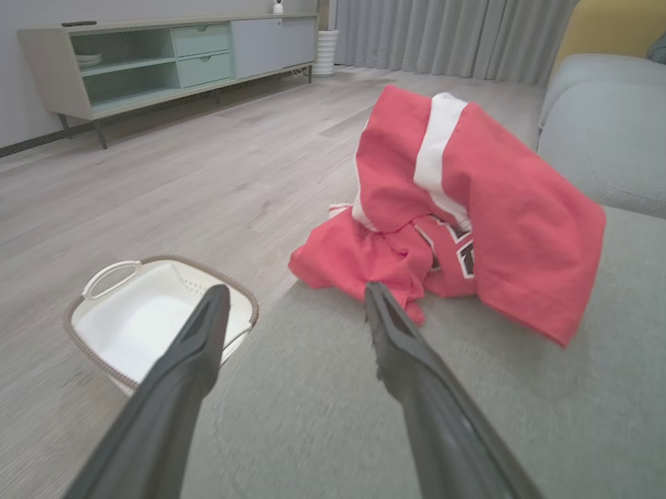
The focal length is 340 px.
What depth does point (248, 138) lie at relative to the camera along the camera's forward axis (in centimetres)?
171.8

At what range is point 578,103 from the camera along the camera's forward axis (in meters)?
1.061

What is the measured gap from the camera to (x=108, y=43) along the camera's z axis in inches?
61.71

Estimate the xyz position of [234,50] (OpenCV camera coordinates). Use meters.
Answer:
(-0.605, -1.233, 2.070)

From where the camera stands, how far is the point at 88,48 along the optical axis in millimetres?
1482

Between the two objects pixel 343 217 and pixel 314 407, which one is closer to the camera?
pixel 314 407

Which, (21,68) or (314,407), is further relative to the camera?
(21,68)

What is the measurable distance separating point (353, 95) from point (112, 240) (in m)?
2.180

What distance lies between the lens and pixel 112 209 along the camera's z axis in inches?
42.69

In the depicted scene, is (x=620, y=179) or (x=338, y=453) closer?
(x=338, y=453)

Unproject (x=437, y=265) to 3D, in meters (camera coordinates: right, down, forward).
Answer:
(0.079, 0.012, 0.270)

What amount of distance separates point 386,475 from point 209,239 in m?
0.903

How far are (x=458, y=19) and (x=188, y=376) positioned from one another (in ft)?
13.067

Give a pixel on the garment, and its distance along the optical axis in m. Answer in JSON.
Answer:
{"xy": [462, 208], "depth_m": 0.261}

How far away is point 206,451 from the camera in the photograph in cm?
18.9

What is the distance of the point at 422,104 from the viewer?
300 mm

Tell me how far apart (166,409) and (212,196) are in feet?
4.012

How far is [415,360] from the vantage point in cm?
7.7
